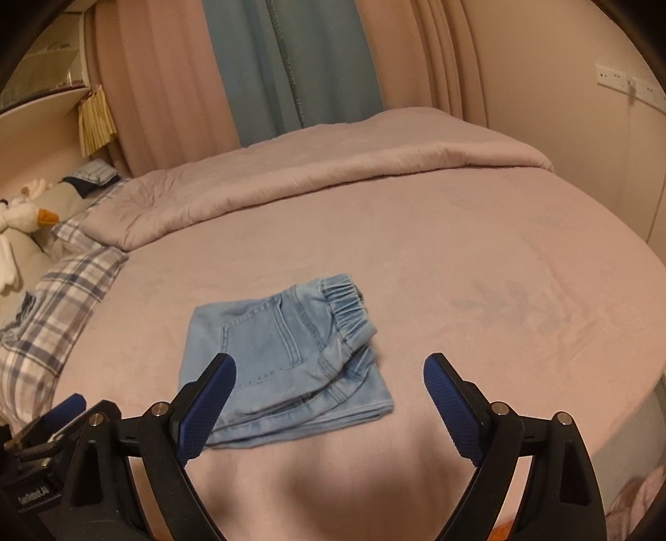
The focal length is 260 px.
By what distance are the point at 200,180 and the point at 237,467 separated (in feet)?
3.36

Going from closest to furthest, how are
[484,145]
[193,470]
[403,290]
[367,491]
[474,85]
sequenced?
[367,491], [193,470], [403,290], [484,145], [474,85]

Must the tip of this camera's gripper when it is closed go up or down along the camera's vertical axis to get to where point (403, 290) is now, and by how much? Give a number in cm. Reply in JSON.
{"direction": "up", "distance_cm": 3.0}

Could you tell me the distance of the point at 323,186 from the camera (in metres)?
0.64

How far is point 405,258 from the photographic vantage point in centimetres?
37.3

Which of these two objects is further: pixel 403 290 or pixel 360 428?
pixel 403 290

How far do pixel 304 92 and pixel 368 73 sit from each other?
14.14 inches

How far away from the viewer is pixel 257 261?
0.46 metres

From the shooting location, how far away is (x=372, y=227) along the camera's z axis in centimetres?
46.1

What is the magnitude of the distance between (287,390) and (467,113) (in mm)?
1702

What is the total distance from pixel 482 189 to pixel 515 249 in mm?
245

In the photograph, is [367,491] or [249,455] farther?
[249,455]

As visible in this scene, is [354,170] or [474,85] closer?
[354,170]

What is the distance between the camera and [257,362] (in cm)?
25.7

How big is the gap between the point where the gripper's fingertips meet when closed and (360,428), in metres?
0.12

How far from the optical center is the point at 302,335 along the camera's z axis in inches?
10.46

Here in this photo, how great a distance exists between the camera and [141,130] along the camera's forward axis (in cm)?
100.6

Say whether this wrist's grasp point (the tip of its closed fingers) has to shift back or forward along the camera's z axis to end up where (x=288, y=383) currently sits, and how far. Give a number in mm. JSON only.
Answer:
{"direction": "forward", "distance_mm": 90}

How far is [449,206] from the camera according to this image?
0.47 meters

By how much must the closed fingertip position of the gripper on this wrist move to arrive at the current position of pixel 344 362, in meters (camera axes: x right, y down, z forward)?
(0.009, 0.029, 0.086)

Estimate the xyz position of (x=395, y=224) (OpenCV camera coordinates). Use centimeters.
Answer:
(11.4, -11.0, 45.2)

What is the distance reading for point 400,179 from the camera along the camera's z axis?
0.61 metres

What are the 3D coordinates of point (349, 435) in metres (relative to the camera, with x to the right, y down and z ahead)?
(0.015, 0.133, 0.202)

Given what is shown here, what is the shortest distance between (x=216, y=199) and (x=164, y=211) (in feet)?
0.76

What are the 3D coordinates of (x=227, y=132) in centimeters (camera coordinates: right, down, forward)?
(-58.7, -85.0, 117.1)

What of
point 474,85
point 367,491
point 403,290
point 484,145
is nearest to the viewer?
point 367,491

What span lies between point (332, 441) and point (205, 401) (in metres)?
0.16
